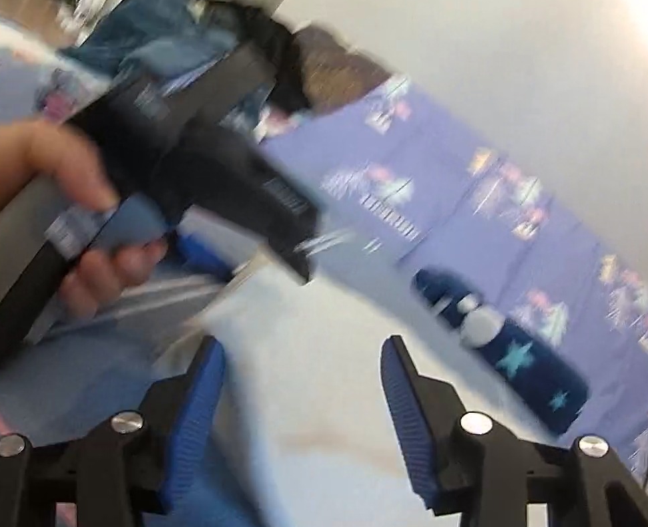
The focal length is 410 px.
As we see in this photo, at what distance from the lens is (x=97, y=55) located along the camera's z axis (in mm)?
770

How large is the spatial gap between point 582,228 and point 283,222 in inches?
54.39

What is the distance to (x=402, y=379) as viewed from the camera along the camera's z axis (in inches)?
4.12

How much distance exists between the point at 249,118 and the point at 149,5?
0.46 m

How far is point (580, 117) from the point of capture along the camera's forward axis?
1244 millimetres

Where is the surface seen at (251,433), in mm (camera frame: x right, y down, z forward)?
(-34, 82, 183)

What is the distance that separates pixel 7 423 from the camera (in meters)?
0.11

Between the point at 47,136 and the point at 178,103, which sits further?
the point at 178,103

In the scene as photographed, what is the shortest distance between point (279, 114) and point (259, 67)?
1014 millimetres

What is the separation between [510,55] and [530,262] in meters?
0.83

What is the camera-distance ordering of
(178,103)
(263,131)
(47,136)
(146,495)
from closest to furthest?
(146,495), (47,136), (178,103), (263,131)

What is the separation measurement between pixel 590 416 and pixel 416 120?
1.08m

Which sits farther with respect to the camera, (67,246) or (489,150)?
(489,150)

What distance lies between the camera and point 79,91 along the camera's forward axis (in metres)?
0.41

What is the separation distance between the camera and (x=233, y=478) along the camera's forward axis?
163 millimetres

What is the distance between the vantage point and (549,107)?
1.29 m

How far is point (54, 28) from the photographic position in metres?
2.14

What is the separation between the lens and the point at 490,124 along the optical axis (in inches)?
53.90

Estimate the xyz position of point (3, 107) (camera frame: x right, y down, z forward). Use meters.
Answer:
(-0.398, -0.189, 0.366)

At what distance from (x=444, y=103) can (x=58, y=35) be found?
2591 mm

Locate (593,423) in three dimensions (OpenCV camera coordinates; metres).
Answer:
(0.699, 0.422, 0.832)

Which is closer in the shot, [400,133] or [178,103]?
[178,103]

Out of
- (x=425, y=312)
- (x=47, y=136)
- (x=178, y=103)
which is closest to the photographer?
(x=47, y=136)
